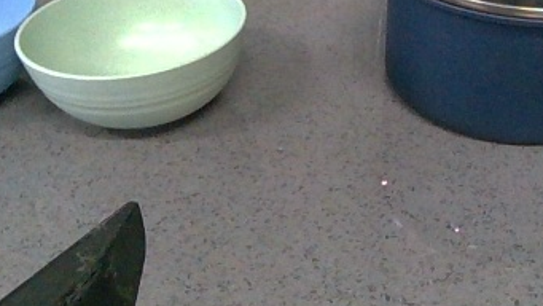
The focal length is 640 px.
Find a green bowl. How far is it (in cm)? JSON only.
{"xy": [137, 53], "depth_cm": 42.7}
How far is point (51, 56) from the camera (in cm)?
38.1
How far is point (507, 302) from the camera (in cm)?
26.9
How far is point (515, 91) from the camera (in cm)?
34.1
